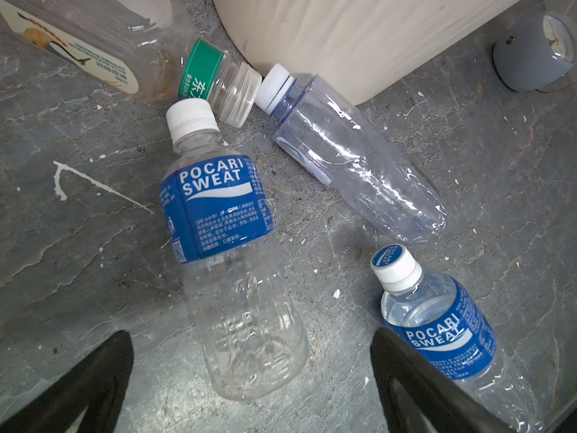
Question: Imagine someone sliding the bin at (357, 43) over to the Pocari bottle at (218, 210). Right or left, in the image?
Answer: left

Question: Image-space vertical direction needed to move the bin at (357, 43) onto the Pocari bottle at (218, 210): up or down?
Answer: down

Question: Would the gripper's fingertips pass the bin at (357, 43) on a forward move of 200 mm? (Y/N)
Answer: Y.

